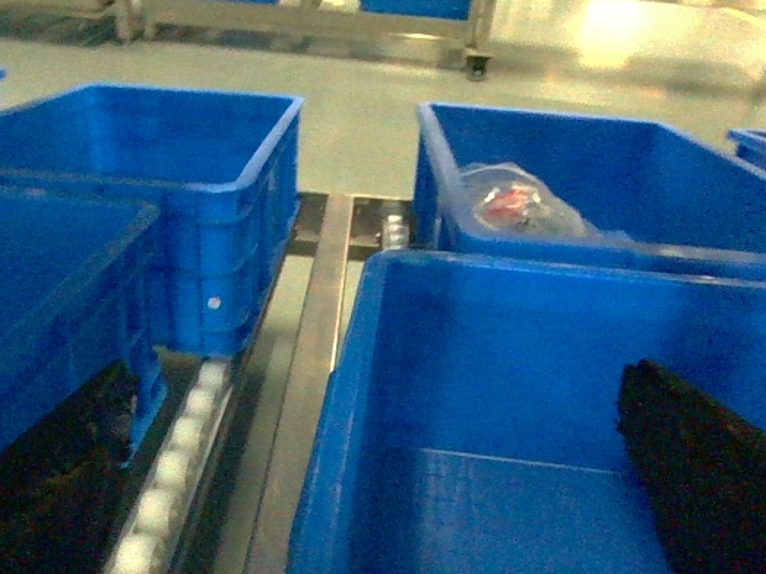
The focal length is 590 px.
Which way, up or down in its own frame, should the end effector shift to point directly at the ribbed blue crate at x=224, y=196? down
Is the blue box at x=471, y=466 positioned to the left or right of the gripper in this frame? right
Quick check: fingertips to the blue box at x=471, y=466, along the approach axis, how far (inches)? roughly 8.4 inches
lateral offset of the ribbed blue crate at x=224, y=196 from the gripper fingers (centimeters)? left 9.3 centimeters
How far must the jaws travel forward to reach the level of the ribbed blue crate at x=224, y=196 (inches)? roughly 13.8 inches
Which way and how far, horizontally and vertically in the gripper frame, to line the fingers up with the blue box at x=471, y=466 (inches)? right 3.6 inches, down 11.2 inches
